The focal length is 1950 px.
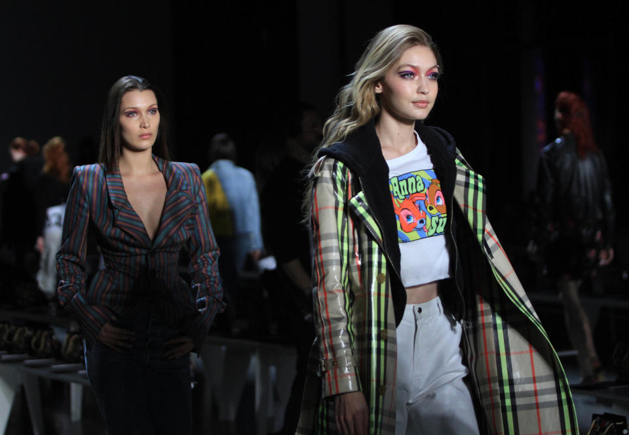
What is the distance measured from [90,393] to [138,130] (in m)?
6.48

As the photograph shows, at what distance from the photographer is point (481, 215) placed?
4719 millimetres

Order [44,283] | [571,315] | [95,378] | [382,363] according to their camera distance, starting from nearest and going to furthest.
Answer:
[382,363] → [95,378] → [571,315] → [44,283]

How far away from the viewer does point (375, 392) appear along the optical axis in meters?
4.44

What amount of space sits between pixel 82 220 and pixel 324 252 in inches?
59.7

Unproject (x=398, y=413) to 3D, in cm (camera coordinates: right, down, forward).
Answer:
(20, 47, 466)

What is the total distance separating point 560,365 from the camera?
4.72m

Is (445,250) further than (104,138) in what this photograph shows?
No

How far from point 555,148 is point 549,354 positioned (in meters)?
6.81

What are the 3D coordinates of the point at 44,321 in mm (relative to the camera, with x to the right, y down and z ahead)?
(-1781, 684, 12906)

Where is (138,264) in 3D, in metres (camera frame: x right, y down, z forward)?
(-0.52, 0.14, 5.80)

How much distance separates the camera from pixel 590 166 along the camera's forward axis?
11398 millimetres

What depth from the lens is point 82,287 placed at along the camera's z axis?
583cm

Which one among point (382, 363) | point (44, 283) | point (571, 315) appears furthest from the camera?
point (44, 283)

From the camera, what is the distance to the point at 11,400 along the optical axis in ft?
32.7

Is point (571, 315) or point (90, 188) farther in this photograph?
point (571, 315)

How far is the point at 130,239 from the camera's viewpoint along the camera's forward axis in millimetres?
5766

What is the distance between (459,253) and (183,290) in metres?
1.31

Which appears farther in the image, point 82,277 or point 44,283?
point 44,283

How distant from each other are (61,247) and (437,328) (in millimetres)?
1551

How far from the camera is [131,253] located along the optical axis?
5.78 m

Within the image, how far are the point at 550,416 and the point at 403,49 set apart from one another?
954 mm

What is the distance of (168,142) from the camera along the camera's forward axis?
626 centimetres
